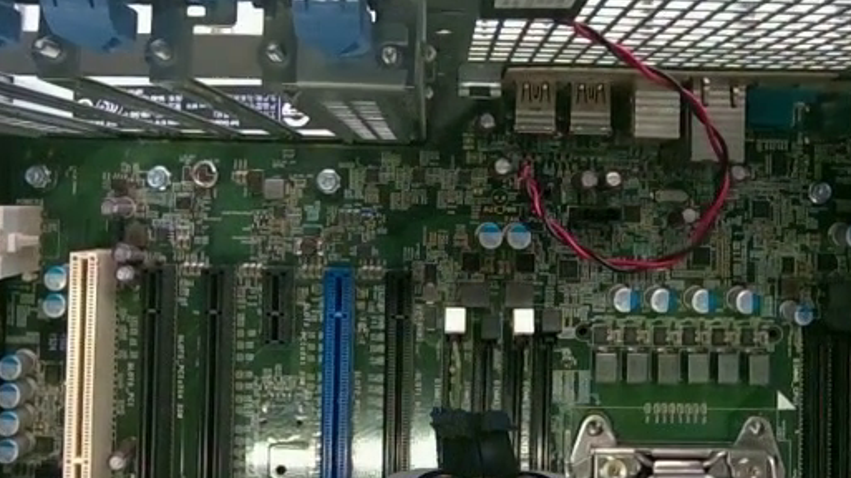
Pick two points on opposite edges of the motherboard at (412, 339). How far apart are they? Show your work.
Physical size ~ 26.6 cm
Edge pixels: (34, 357), (817, 320)
Size in pixels = sqrt((817 - 34)**2 + (357 - 320)**2) = 784 px
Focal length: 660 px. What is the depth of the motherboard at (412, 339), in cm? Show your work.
Depth = focal length * physical size / size in pixels = 660 * 26.6 / 784 = 22.4 cm
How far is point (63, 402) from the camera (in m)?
0.222
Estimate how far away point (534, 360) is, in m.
0.222
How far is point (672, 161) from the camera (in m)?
0.227
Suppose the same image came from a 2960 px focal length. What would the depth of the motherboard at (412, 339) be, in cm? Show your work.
Depth = focal length * physical size / size in pixels = 2960 * 26.6 / 784 = 100.4 cm
